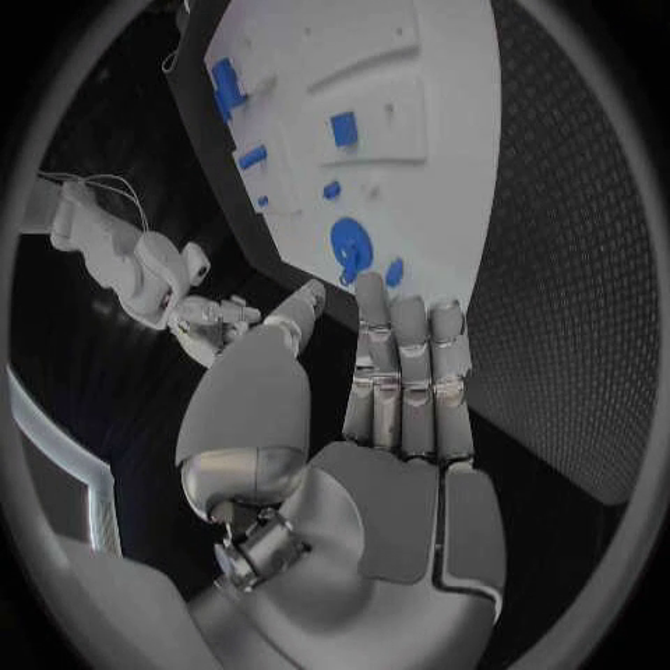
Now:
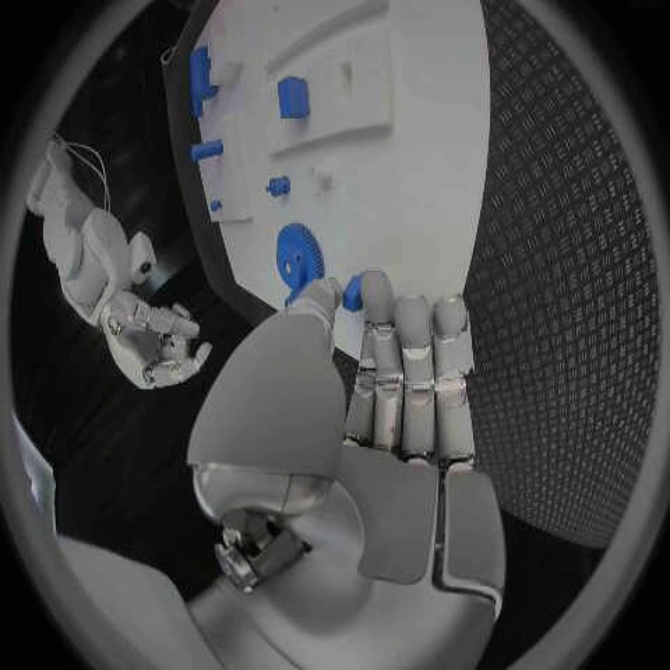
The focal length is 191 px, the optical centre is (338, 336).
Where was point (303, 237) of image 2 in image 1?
[356, 231]
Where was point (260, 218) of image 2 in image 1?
[310, 212]
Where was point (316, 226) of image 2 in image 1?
[366, 223]
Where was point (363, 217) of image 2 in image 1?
[406, 219]
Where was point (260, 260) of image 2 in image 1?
[311, 244]
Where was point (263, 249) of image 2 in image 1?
[314, 236]
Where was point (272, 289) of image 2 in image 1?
[328, 268]
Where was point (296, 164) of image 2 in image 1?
[346, 172]
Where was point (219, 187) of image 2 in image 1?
[264, 186]
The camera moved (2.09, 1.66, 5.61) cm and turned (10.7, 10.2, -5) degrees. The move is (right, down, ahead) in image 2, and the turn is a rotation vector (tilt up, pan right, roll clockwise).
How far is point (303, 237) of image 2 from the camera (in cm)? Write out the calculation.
In image 1: (356, 231)
Lens distortion: too large to triangulate
Depth ~ 15.5 cm
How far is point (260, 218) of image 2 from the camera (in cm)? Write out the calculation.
In image 1: (310, 212)
Lens distortion: too large to triangulate
Depth ~ 20.0 cm
